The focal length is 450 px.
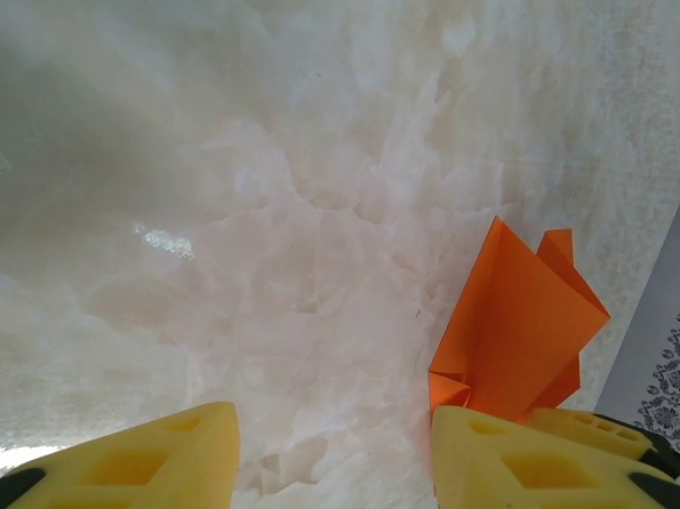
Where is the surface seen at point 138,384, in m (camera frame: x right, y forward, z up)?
(-0.062, 0.136, -0.040)

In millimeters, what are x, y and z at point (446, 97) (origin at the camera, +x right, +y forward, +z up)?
(48, 204, 71)

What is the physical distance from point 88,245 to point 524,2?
23.0 centimetres

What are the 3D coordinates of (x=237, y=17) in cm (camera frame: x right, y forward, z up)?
(-2.9, 12.8, 6.7)

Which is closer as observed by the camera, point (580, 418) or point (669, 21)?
point (580, 418)

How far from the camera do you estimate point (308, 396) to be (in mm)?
193

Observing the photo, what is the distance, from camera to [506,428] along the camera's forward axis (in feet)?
0.257

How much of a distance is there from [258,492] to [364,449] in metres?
0.068

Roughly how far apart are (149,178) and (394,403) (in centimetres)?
18.1

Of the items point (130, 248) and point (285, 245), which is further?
point (285, 245)

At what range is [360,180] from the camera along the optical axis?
180 millimetres

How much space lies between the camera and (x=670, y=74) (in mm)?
432

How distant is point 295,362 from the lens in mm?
182

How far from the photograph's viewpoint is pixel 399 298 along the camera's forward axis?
22.1 cm

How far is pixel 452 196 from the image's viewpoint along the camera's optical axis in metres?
0.229

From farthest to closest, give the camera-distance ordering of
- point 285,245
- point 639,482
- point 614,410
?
point 614,410
point 285,245
point 639,482

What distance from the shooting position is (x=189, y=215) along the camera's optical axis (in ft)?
0.436

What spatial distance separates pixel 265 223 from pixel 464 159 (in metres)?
0.121

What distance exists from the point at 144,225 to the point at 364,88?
0.094 metres

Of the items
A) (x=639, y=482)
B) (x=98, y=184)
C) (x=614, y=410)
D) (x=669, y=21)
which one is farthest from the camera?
(x=614, y=410)

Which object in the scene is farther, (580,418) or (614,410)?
(614,410)

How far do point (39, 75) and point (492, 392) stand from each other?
0.873 ft

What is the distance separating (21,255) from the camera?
10.5 cm
